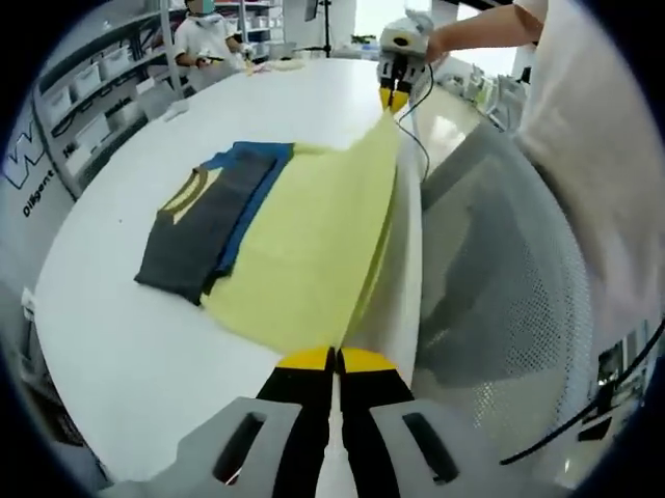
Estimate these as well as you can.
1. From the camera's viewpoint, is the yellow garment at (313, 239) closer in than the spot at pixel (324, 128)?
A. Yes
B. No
A.
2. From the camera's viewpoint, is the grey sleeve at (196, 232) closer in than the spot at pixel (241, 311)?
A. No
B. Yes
A.
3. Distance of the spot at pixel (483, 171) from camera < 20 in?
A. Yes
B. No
A.
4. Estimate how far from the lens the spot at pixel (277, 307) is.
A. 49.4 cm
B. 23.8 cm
B.
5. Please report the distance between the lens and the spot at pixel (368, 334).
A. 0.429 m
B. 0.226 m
B.
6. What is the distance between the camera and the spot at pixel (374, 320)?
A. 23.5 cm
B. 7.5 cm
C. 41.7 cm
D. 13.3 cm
A.
